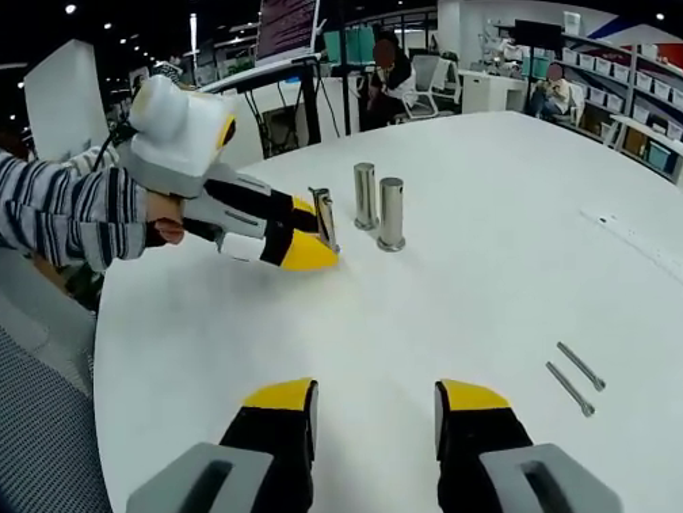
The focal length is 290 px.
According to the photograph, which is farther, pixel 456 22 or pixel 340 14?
pixel 456 22

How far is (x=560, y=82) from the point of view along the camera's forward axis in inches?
95.51

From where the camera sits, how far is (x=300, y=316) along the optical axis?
0.691 ft

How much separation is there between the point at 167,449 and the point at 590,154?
2.921 ft

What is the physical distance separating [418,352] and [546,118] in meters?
4.056

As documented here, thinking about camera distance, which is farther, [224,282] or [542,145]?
[542,145]

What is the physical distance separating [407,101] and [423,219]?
2325mm

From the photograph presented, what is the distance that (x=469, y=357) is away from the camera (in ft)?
0.547

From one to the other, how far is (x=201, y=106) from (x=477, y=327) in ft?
0.787

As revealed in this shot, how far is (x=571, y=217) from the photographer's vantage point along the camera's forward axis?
27.6 cm

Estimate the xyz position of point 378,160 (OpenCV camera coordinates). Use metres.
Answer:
(0.058, -0.151, 0.434)

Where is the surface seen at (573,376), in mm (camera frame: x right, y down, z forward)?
(157, 83, 135)

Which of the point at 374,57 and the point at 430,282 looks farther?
the point at 374,57

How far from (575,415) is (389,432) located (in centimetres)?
12.2

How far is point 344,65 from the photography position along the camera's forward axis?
1.499m

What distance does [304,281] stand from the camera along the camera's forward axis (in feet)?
0.787

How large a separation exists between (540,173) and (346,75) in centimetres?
153.4

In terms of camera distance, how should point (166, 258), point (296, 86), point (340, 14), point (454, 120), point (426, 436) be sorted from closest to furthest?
point (426, 436)
point (166, 258)
point (454, 120)
point (340, 14)
point (296, 86)

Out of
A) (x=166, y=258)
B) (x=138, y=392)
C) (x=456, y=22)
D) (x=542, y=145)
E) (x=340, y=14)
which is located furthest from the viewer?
(x=456, y=22)

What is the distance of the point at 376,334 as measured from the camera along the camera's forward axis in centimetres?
19.2

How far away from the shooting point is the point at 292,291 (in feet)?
0.763

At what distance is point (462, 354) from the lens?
0.169 m

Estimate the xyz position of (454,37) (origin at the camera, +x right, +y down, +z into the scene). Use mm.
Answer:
(2195, -4444, 4214)
